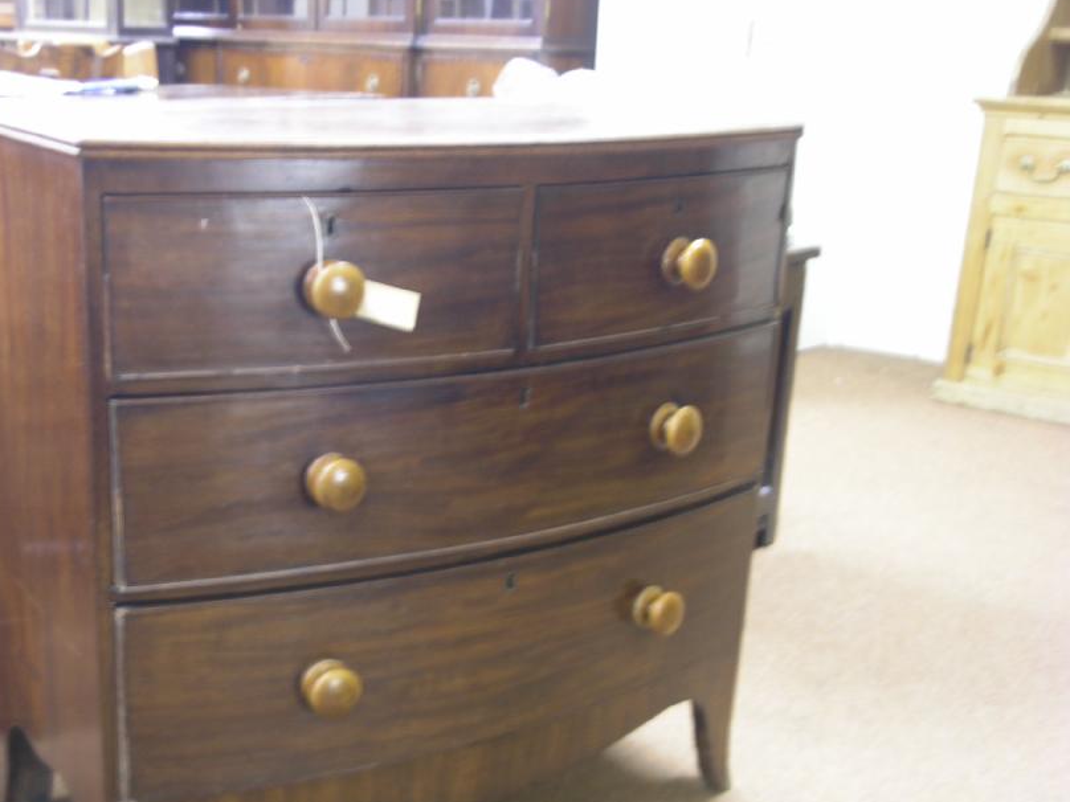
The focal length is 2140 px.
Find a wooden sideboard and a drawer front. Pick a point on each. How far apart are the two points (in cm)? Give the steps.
Wooden sideboard: pixel (351, 457), depth ≈ 263.5 cm
Drawer front: pixel (427, 461), depth ≈ 268.7 cm
Offset in the image plane ≈ 9.3 cm
Depth offset = 268.7 - 263.5 = 5.2 cm
Distance = sqrt(offset in the image plane^2 + depth offset^2) = sqrt(9.3^2 + 5.2^2) = 10.7 cm
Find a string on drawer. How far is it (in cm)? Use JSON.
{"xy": [322, 261], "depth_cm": 254.3}
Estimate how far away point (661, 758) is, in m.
3.45
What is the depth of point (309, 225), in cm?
253.1
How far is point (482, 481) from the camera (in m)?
2.74
